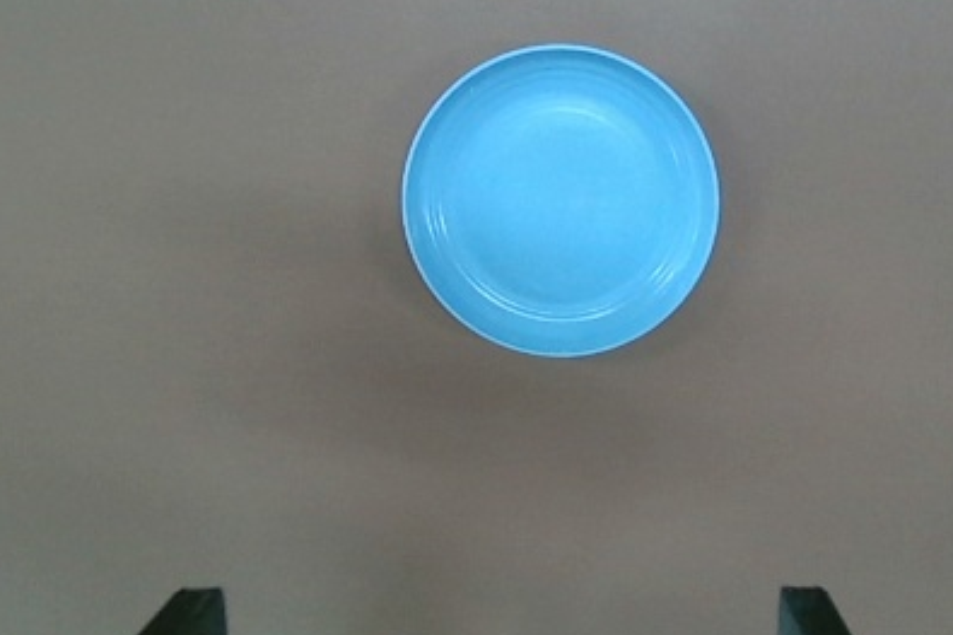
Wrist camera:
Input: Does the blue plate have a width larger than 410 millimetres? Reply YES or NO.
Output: NO.
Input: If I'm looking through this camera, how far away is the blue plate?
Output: 597 millimetres.
